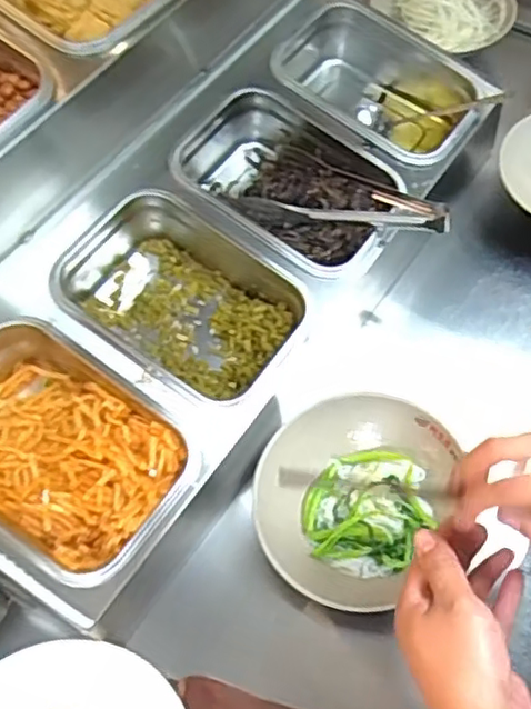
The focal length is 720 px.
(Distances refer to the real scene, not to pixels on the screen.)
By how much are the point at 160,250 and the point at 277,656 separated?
45.3 cm

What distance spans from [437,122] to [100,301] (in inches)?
19.21

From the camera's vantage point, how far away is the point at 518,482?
1.448ft

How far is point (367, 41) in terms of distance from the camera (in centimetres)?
95.4

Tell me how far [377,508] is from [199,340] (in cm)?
26.9

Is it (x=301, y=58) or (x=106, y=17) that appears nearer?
(x=106, y=17)

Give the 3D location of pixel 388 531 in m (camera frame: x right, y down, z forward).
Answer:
(0.118, 0.170, 0.679)

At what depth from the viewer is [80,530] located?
0.683 meters

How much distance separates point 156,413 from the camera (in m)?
0.687

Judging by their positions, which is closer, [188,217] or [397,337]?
[188,217]

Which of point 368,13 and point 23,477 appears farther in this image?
point 368,13

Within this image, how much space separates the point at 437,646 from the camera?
1.429 ft

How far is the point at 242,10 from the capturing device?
0.958 m

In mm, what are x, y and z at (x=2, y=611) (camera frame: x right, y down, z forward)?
(-243, 240, 698)

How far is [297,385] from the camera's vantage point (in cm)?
109.0

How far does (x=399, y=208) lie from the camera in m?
0.779

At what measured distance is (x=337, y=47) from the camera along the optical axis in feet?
3.163

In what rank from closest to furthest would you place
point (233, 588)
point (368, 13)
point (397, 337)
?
1. point (233, 588)
2. point (368, 13)
3. point (397, 337)

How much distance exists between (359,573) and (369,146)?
0.479 meters

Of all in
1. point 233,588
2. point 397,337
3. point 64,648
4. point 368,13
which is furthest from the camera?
point 397,337

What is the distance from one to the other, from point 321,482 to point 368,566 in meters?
0.098

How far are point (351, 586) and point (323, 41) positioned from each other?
2.310ft

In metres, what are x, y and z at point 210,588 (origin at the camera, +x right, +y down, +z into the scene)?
(-0.056, 0.244, 0.760)
